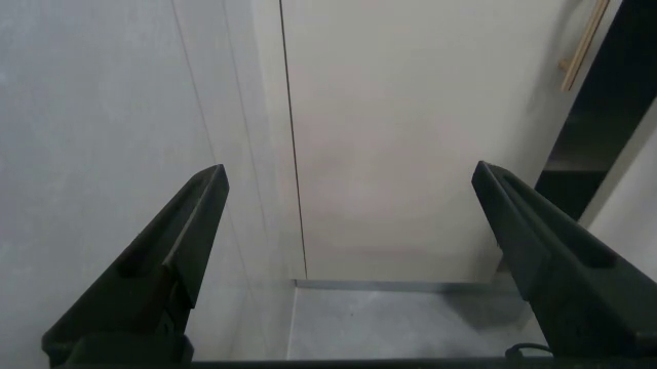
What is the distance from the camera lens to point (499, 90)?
17.51 inches

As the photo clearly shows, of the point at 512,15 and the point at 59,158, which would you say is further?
the point at 512,15

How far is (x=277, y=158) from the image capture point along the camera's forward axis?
0.498m

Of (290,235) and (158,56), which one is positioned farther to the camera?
(290,235)

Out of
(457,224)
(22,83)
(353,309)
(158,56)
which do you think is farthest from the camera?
(353,309)

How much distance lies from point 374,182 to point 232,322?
0.299m

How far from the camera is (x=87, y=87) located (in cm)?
13.0

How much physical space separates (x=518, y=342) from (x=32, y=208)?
861mm

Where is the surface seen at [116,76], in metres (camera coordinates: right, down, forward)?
(-0.093, -0.049, 0.145)

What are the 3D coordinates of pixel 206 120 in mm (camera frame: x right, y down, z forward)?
(-88, -49, 243)

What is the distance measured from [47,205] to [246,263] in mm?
274

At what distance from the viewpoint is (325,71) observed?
1.383 ft

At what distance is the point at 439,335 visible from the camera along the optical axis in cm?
72.8

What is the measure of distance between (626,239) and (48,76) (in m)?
0.833

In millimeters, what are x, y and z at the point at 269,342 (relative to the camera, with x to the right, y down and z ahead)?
(-92, 247, 526)

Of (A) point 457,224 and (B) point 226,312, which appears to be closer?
(B) point 226,312

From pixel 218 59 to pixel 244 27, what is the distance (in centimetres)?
10.0

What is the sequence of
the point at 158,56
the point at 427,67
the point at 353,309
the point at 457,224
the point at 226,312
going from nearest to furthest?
1. the point at 158,56
2. the point at 226,312
3. the point at 427,67
4. the point at 457,224
5. the point at 353,309

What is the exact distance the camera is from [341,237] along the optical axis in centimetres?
61.3

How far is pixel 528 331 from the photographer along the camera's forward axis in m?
0.726

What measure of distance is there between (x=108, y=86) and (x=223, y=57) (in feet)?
0.488

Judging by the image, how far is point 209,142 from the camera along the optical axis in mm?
252

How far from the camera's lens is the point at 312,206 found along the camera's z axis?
1.854 feet
